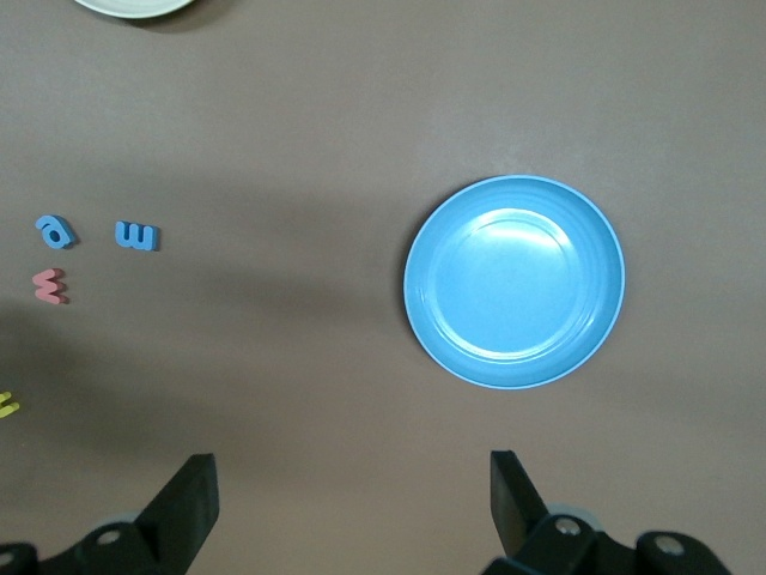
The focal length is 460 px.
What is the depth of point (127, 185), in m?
0.44
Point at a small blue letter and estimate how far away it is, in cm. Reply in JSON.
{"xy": [60, 236], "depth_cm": 45.0}
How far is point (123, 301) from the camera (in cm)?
46.3
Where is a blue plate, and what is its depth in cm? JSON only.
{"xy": [515, 272], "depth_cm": 43.2}
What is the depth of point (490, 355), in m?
0.45
